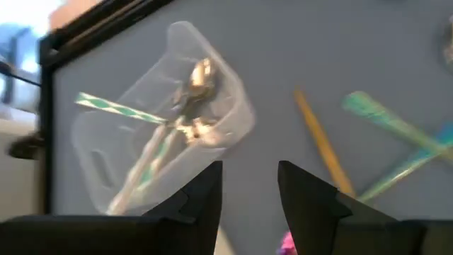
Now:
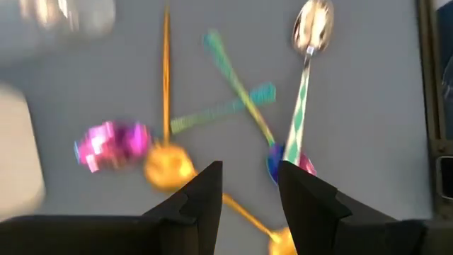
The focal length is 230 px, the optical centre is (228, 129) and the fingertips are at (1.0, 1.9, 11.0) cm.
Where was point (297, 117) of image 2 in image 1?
out of view
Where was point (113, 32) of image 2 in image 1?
[258, 130]
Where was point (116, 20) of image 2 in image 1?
[256, 120]
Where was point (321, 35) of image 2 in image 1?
out of view
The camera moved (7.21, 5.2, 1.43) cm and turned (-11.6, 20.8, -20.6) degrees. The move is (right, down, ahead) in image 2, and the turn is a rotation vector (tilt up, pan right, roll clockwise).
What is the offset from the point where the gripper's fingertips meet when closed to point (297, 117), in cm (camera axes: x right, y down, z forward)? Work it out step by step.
Same point in image 1: out of view, so can't triangulate
Depth by eye ≈ 23.0 cm
Right of the camera = (x − centre x) × depth / focal length = (297 − 228) × 23.0 / 230 = 6.9 cm
Down from the camera = (y − centre y) × depth / focal length = (117 − 129) × 23.0 / 230 = -1.2 cm
From the fingertips = (right, down, depth) − fingertips = (6.9, -1.2, 23.0) − (1.0, 1.9, 11.0) = (5.9, -3.1, 12.0) cm
Is that point where the fingertips would close? no
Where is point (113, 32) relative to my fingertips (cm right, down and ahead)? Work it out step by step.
Same point in image 1: (258, 130)
Lens distortion: small
Without the rotation = (258, 130) rotated by (11.6, -20.8, 20.6) degrees = (181, 78)
Parallax in x = 181 − 113 = 68 px
Pixels from centre = 181 − 228 = -47 px
Depth = (focal length × move right − pixels from centre × move ahead) / parallax = (230 × 7.21 − (-47) × 1.43) / 68 = (1658.3 − (-67.21)) / 68 = 1725.51 / 68 = 25.4 cm
Right of the camera = (x − centre x) × depth / focal length = (113 − 228) × 25.4 / 230 = -12.7 cm
Down from the camera = (y − centre y) × depth / focal length = (32 − 129) × 25.4 / 230 = -10.7 cm
From the fingertips = (right, down, depth) − fingertips = (-12.7, -10.7, 25.4) − (1.0, 1.9, 11.0) = (-13.7, -12.6, 14.4) cm
Is that point where the fingertips would close? no
